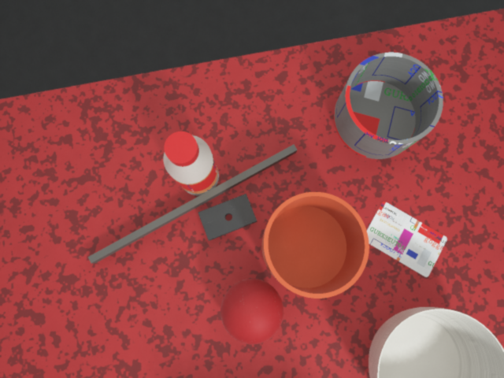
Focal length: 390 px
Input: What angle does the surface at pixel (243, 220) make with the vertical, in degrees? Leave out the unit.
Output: 89
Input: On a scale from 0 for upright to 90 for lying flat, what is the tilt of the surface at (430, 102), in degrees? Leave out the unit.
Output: 0
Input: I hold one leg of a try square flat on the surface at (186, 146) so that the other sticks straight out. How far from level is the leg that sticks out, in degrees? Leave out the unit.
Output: 90
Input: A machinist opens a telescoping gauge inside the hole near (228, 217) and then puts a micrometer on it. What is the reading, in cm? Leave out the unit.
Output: 1
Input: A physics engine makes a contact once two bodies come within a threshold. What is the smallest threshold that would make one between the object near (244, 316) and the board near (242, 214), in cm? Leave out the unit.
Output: 6
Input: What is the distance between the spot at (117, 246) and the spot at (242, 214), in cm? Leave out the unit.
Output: 15
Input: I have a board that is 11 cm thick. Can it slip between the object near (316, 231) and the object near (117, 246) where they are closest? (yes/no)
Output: no
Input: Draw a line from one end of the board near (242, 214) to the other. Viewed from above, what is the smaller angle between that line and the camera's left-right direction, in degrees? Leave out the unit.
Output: 22
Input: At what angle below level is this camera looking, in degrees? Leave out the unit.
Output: 80
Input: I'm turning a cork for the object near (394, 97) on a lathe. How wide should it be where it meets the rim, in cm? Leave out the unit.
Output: 10
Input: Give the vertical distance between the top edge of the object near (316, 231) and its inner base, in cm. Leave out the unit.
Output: 7
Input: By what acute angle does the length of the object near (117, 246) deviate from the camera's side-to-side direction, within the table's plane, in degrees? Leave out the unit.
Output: 29
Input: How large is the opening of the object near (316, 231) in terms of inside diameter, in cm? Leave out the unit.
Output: 9
